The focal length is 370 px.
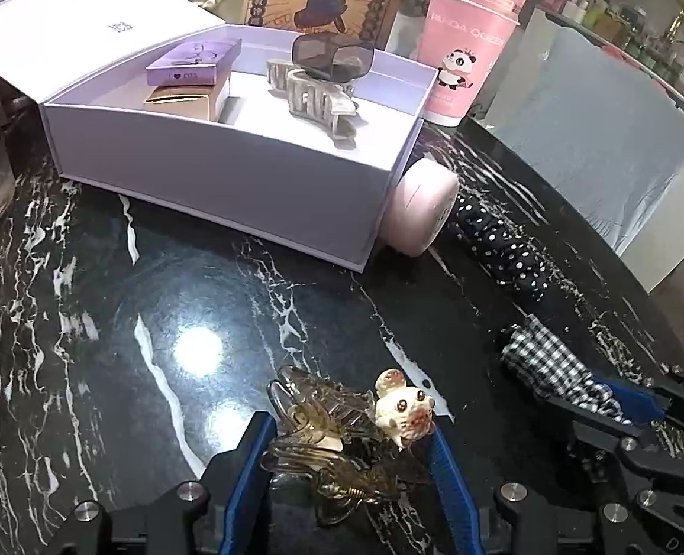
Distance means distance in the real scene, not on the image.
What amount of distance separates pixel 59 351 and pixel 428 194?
0.583 ft

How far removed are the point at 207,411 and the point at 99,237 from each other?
0.117 m

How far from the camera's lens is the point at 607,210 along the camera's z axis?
630mm

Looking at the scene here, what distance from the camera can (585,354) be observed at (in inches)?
6.98

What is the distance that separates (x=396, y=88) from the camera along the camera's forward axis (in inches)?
12.01

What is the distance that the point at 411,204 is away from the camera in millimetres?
158

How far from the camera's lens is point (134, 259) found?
0.160m

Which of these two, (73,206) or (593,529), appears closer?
(593,529)

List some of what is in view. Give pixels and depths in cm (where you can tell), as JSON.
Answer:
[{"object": "lavender box", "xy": [244, 176], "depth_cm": 15.8}, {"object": "clear hair clip", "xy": [325, 453]}, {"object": "black marble tabletop", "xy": [53, 371], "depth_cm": 11.4}]

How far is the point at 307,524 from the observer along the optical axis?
0.333 feet

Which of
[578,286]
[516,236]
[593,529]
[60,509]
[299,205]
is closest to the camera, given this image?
[593,529]

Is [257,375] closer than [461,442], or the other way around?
[461,442]

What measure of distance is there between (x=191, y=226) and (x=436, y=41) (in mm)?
263

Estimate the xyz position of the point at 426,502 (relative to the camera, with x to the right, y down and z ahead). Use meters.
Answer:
(0.032, 0.082, 0.113)

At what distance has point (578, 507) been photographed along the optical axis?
116 millimetres

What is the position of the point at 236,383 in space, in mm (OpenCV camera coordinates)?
(-41, 40, 131)

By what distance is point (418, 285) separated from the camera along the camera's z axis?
182mm

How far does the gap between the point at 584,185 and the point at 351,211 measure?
2.462ft
